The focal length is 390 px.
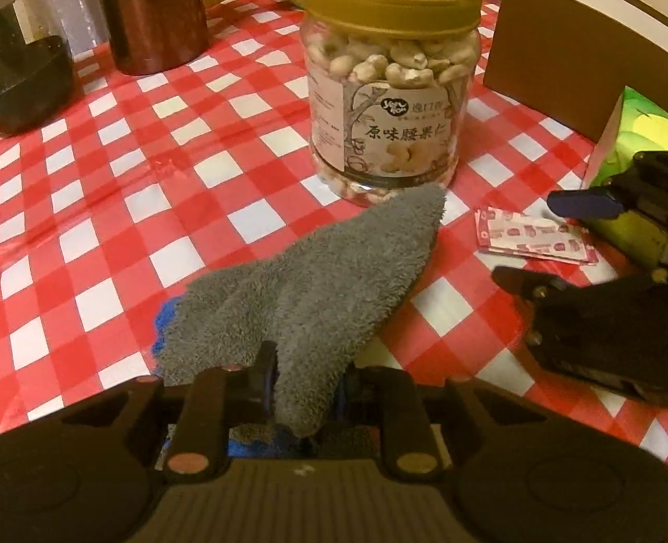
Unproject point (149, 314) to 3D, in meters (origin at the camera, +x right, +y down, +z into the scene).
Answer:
(-0.100, 0.024, 0.197)

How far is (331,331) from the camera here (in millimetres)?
122

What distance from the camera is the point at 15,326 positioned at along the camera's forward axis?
183 millimetres

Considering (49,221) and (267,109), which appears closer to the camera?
(49,221)

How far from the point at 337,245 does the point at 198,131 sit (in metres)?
0.194

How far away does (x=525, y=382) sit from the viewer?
0.185m

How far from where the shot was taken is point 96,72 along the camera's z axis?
1.113ft

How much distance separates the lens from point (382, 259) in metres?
0.139

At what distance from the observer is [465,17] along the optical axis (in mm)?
144

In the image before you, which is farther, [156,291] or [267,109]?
[267,109]

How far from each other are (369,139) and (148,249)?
0.476 ft

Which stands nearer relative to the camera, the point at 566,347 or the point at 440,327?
the point at 566,347

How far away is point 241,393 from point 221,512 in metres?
0.042

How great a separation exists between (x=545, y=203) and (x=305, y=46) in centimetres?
19.3

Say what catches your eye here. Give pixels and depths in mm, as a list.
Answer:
- worktop [104,177]: 250 mm
- cashew jar [392,77]: 163 mm
- grey towel [308,271]: 145 mm

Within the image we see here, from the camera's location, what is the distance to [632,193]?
15.6 centimetres

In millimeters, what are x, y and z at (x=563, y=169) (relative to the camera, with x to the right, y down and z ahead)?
(187, -80, 268)

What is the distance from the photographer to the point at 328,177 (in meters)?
0.244
